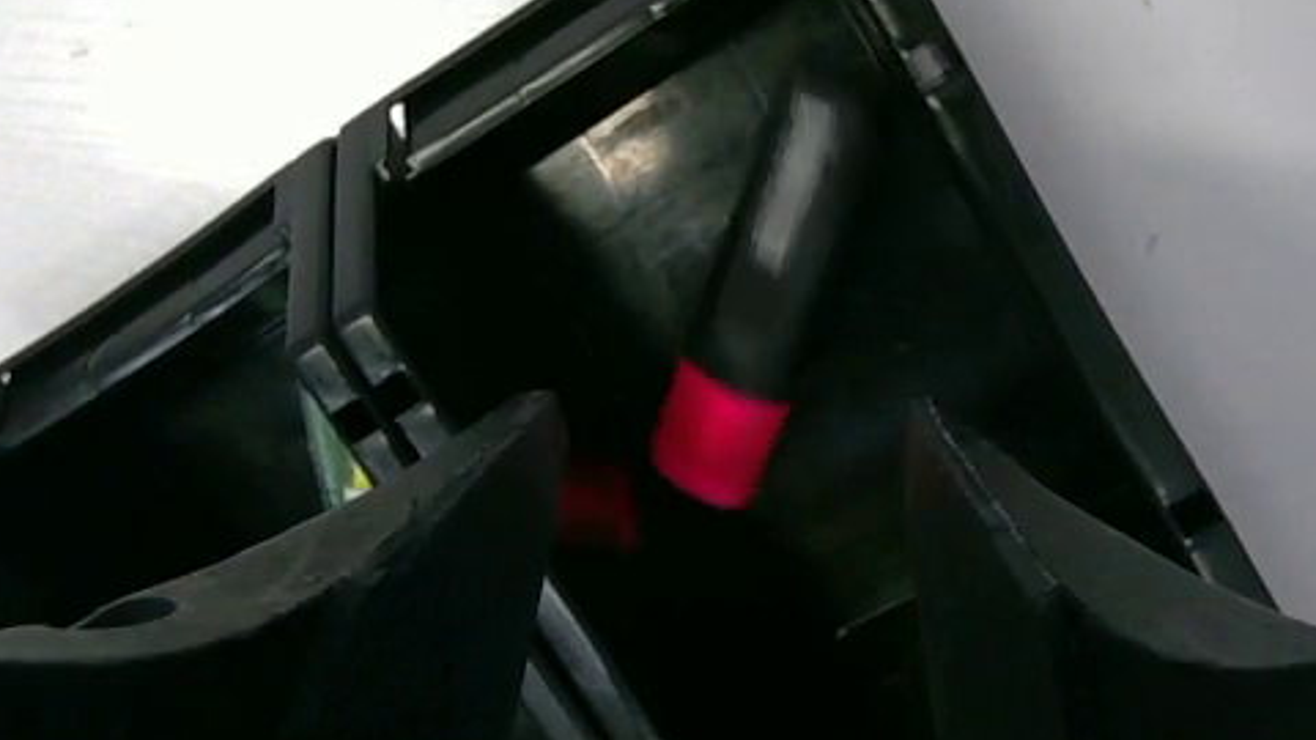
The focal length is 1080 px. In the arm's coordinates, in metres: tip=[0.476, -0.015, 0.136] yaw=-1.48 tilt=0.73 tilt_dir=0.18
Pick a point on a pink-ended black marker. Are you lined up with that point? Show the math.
Pink-ended black marker: at (725, 412)
Going straight down, the gripper lands at: (778, 313)
Gap right in the image: about -0.012 m
Gap up in the image: about -0.023 m
Image right, in the arm's axes = (cos(yaw), sin(yaw)) = (cos(-1.48), sin(-1.48)) = (0.091, -0.996)
Image up, in the arm's axes = (-sin(yaw), cos(yaw)) = (0.996, 0.091)
Move = gap right * image right + gap up * image up = -0.012 * (0.091, -0.996) + (-0.023) * (0.996, 0.091) = (-0.024, 0.010) m
Target = tip + move = (0.476, -0.015) + (-0.024, 0.010) = (0.452, -0.005) m
Distance to move = sqrt((-0.024)^2 + 0.010^2) = 0.026 m
Lined up (within 0.02 m)? 0.026 >= 0.02, so no
